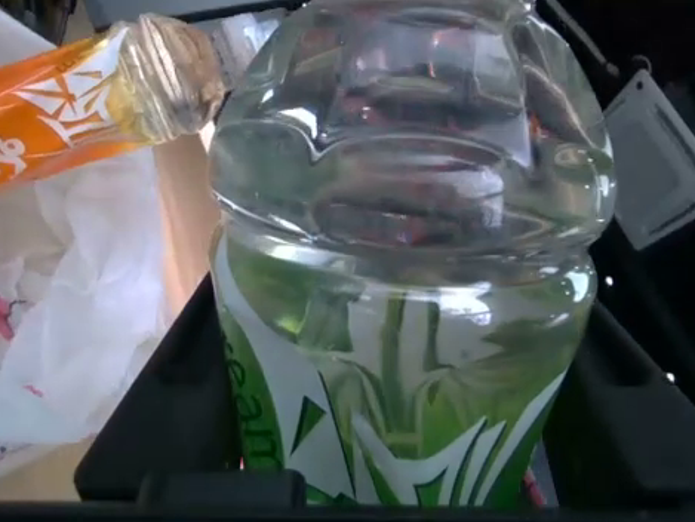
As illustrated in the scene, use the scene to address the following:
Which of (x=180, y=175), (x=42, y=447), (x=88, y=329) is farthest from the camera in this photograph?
(x=180, y=175)

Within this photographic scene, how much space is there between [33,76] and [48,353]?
0.180 metres

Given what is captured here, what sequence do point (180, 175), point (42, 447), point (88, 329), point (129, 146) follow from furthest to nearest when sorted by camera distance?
point (180, 175) > point (88, 329) > point (129, 146) > point (42, 447)

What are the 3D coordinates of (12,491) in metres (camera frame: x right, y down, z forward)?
(-0.188, 0.129, 0.271)

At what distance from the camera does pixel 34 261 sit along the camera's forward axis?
1.206 feet

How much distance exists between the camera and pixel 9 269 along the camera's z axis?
0.350 meters

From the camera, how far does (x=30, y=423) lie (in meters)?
0.236

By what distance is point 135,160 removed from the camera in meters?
0.393

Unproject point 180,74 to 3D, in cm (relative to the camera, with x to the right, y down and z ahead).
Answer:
(-9.3, -10.4, 27.0)

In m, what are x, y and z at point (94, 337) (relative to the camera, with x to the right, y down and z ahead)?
(-0.185, 0.056, 0.354)

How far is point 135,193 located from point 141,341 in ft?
0.414

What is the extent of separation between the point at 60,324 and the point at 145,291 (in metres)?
0.075

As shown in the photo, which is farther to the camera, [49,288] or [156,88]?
[49,288]

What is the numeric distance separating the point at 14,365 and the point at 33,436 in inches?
3.85

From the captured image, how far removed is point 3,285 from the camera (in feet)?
1.119

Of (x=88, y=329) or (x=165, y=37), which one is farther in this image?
(x=88, y=329)

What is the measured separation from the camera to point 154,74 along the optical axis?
0.264m

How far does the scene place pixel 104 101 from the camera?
0.858 ft

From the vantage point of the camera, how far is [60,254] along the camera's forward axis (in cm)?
38.1

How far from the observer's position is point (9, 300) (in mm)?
340

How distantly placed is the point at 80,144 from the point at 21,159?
1.23 inches

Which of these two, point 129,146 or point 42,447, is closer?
point 42,447

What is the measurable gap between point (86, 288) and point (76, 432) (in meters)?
0.148
